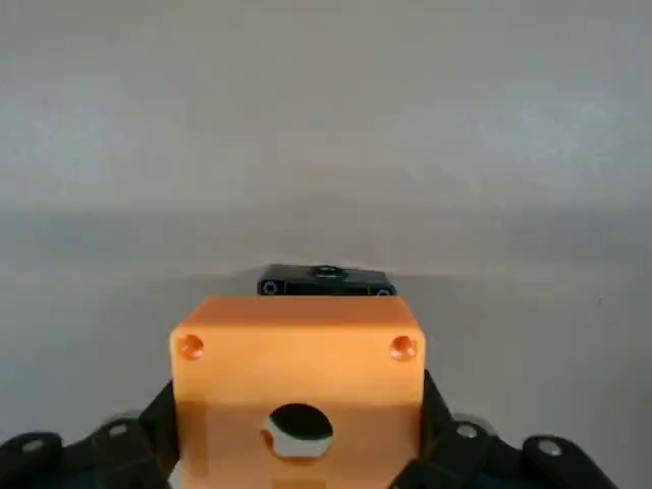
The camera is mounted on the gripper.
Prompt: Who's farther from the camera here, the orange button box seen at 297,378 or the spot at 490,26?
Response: The spot at 490,26.

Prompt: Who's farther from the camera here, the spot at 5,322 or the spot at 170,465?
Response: The spot at 5,322.

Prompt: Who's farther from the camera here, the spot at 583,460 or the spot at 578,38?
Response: The spot at 578,38.

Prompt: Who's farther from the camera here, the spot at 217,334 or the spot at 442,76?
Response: The spot at 442,76.

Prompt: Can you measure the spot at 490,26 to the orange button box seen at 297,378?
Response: 205 mm.

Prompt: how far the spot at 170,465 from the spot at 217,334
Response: 40 mm.

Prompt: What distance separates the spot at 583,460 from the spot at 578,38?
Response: 215 mm.

